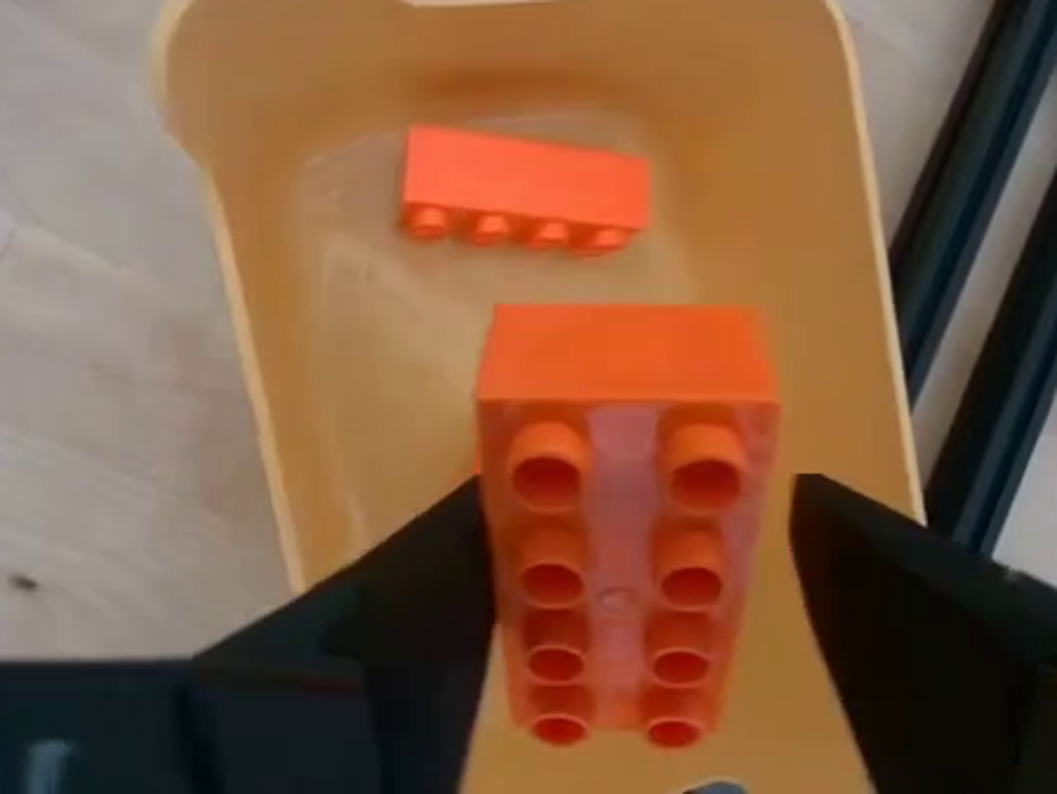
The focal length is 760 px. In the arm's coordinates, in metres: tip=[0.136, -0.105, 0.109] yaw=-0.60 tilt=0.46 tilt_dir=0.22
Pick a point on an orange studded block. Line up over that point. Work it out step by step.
Orange studded block: pixel (625, 389)
Where the gripper would land: (647, 502)
Gap right in the picture ≈ -0.014 m
Gap up in the picture ≈ 0.017 m
Picture right, in the arm's axes = (cos(yaw), sin(yaw)) = (cos(-0.60), sin(-0.60)) = (0.825, -0.565)
Picture up, in the arm's axes = (-sin(yaw), cos(yaw)) = (0.565, 0.825)
Move = gap right · picture right + gap up · picture up = -0.014 · (0.825, -0.565) + 0.017 · (0.565, 0.825) = (-0.002, 0.022) m
New position = tip + move = (0.136, -0.105) + (-0.002, 0.022) = (0.134, -0.083) m
Distance to move = √((-0.002)² + 0.022²) = 0.022 m
Lined up to begin with (within 0.02 m)? 0.022 ≥ 0.02, so no
